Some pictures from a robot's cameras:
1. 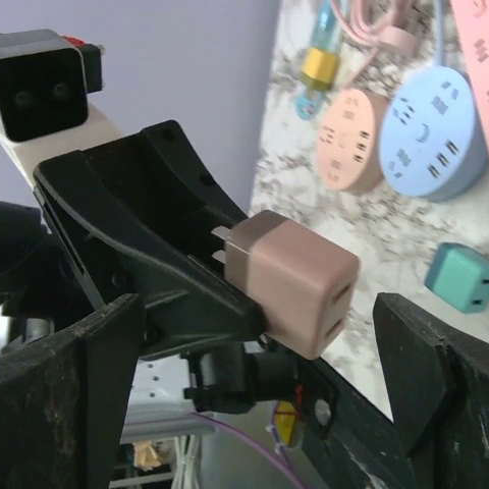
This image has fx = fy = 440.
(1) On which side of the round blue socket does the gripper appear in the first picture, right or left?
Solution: left
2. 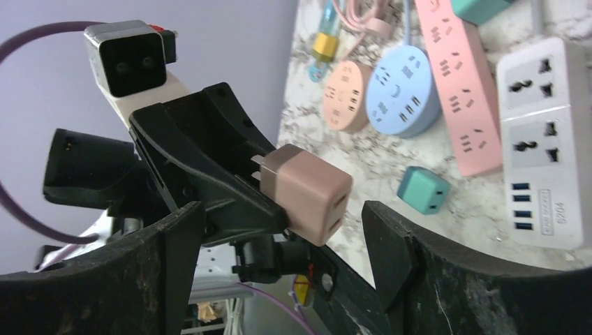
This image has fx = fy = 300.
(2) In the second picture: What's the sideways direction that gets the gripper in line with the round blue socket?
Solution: right
